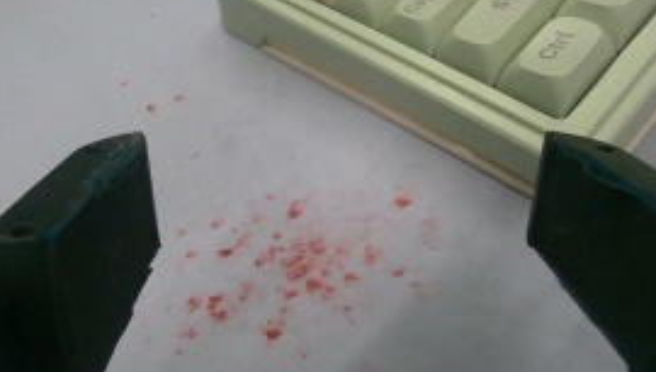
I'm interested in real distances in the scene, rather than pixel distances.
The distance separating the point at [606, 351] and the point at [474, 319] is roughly 1 inch.
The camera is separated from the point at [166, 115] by 8 inches.
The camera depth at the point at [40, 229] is 3 inches.
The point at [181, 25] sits 9 inches from the camera.
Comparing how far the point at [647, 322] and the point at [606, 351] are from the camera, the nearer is the point at [647, 322].
